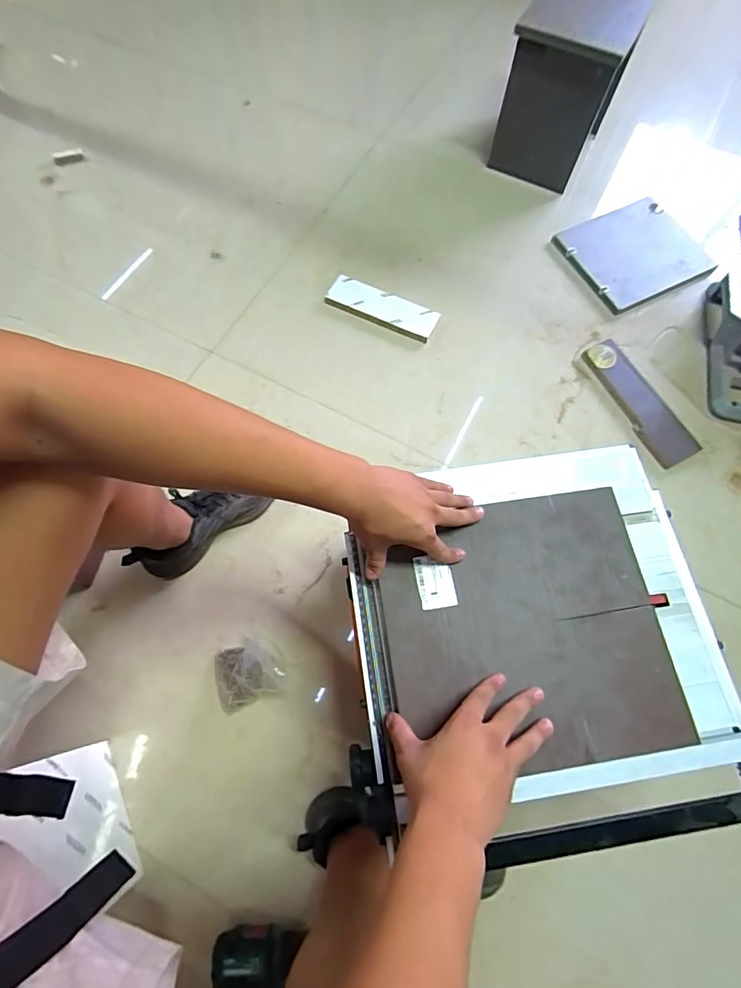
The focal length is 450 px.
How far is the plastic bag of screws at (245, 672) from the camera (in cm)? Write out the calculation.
Edge pixels: (216, 687), (281, 663)
True size ≈ 11.5 cm
Apparent size = √((281 − 216)² + (687 − 663)²) = 69 px
Depth = focal length × true size ÷ apparent size = 450 × 11.5 ÷ 69 = 75.0 cm
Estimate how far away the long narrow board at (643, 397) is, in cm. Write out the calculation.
Edge pixels: (589, 346), (684, 461)
True size ≈ 32.2 cm
Apparent size = √((684 − 589)² + (461 − 346)²) = 149 px
Depth = focal length × true size ÷ apparent size = 450 × 32.2 ÷ 149 = 97.2 cm
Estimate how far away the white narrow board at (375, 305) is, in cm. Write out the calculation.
Edge pixels: (329, 288), (434, 329)
True size ≈ 26.1 cm
Apparent size = √((434 − 329)² + (329 − 288)²) = 113 px
Depth = focal length × true size ÷ apparent size = 450 × 26.1 ÷ 113 = 103.9 cm
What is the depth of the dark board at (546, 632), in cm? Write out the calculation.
Edge pixels: (389, 661), (656, 613)
True size ≈ 29.8 cm
Apparent size = √((656 − 389)² + (661 − 613)²) = 271 px
Depth = focal length × true size ÷ apparent size = 450 × 29.8 ÷ 271 = 49.5 cm
